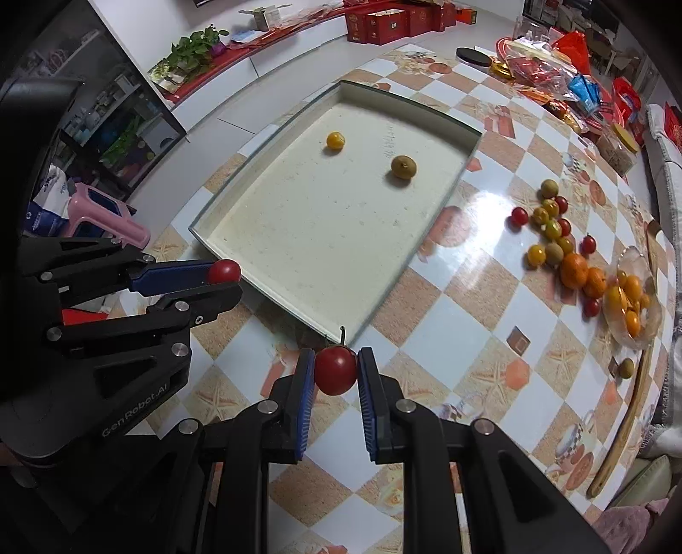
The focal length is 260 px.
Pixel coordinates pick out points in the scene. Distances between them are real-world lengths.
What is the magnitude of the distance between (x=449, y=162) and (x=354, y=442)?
0.32 metres

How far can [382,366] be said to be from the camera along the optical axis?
226 millimetres

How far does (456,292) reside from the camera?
0.763 feet

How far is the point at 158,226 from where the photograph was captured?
3.529ft

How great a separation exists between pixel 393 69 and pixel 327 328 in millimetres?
452

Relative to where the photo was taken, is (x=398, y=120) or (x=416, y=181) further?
(x=398, y=120)

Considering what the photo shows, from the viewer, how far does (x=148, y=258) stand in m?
0.12

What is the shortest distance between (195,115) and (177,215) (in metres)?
1.34

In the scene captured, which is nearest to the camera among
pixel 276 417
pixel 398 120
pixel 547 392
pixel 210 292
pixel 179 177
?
pixel 276 417

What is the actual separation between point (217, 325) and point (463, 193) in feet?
1.02

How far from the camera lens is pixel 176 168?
1164 millimetres

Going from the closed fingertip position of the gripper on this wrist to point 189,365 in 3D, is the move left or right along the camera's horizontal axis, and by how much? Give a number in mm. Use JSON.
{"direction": "left", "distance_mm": 57}

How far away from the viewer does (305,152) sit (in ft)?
0.97

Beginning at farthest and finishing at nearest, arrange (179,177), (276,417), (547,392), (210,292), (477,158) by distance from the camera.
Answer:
(179,177) > (477,158) > (547,392) > (210,292) > (276,417)

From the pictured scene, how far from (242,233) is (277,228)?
0.04 m

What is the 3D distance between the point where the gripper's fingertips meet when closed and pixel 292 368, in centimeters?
12.0

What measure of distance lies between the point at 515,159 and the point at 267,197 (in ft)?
1.10

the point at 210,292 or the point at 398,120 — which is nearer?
the point at 210,292

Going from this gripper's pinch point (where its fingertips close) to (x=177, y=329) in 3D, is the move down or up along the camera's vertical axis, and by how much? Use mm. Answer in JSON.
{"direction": "up", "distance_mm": 20}

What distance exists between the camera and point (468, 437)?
66 mm

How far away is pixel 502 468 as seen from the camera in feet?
0.17

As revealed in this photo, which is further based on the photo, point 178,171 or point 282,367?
point 178,171

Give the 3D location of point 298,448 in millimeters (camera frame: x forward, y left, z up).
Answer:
(69, 11, -48)

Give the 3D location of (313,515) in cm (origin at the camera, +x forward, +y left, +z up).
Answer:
(19.2, 2.1, -22.7)

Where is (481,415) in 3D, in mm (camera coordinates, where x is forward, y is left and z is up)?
(198, -138, -116)

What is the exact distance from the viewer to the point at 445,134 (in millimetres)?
275

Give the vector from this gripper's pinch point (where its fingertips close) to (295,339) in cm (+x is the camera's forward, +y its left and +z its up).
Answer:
(11.4, 3.8, -0.9)
